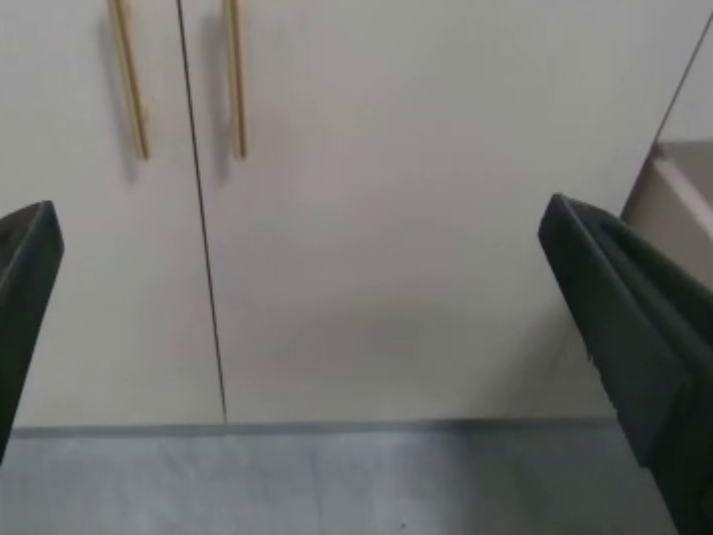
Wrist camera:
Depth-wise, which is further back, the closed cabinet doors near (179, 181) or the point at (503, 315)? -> the point at (503, 315)
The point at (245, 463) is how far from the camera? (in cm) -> 96.5 centimetres
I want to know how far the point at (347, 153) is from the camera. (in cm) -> 57.8 centimetres
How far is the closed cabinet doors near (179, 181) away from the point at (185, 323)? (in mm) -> 206 millimetres
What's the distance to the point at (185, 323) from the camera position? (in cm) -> 71.7 centimetres
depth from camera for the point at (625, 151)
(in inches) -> 24.6 inches
